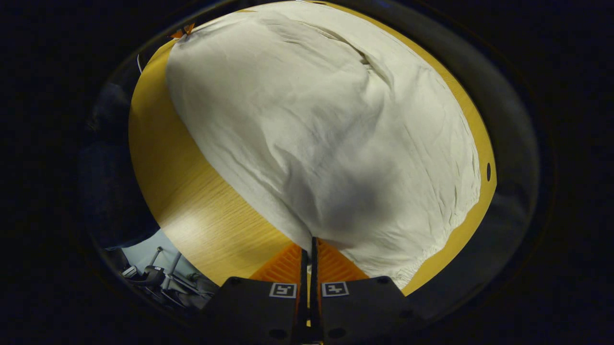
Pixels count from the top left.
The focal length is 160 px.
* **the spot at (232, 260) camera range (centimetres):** 14
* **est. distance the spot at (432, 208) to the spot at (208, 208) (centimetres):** 26
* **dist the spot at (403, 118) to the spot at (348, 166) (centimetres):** 9
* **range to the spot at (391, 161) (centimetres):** 13
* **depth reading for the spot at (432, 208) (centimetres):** 14
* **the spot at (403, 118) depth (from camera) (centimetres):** 13
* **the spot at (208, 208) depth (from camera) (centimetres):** 13
